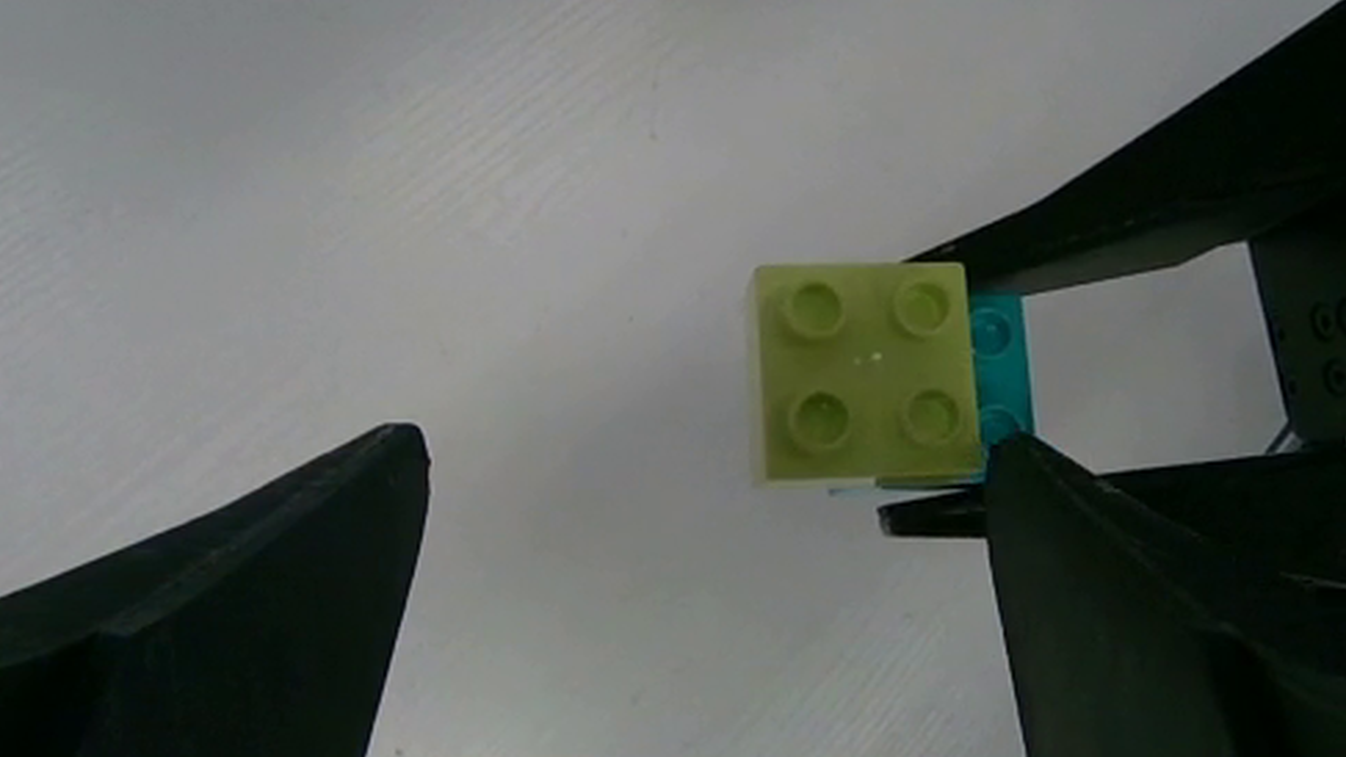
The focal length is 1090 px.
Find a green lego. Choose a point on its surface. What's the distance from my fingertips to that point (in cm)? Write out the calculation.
Where the fingertips would meet: at (698, 453), depth ≈ 14.9 cm
Green lego: at (863, 346), depth ≈ 15.5 cm
Ahead = object depth − fingertip depth = 15.5 − 14.9 = 0.6 cm
Right of the fingertips ≈ 2.3 cm
Down from the fingertips ≈ -1.5 cm
Straight-line distance = √(ahead² + right² + down²) = √(0.6² + 2.3² + (-1.5)²) = 2.8 cm
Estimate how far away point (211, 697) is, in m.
0.09
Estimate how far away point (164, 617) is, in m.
0.08
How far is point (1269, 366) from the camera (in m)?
0.50
